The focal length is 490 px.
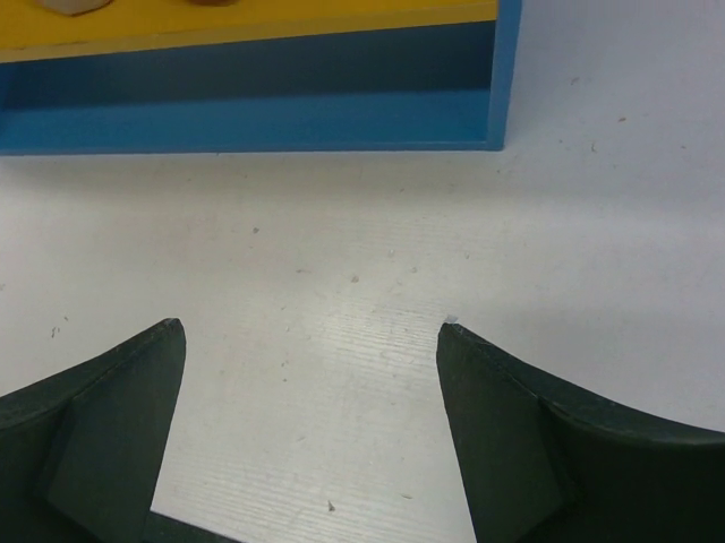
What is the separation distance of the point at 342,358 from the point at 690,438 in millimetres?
292

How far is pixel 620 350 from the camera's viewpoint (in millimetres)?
319

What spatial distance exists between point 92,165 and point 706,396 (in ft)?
1.69

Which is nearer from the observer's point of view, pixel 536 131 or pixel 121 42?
pixel 121 42

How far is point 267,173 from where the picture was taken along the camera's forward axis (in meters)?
0.41

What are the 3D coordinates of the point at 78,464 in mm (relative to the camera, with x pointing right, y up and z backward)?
(-49, -33, -80)

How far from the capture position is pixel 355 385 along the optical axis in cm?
34.3

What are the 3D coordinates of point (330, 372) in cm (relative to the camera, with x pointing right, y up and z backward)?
(-2.4, -7.2, -34.9)

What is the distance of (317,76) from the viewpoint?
417 millimetres

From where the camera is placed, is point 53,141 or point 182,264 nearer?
point 182,264

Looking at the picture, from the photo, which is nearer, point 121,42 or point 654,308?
point 121,42

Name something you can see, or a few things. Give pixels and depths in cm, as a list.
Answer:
- desk [637, 226]: 33.9 cm

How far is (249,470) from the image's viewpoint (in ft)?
1.11

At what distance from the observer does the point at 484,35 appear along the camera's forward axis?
395 mm

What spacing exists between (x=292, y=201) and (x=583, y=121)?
0.734ft

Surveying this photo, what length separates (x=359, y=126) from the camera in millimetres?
394

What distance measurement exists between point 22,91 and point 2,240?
16.6 cm

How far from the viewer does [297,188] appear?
39.8 centimetres
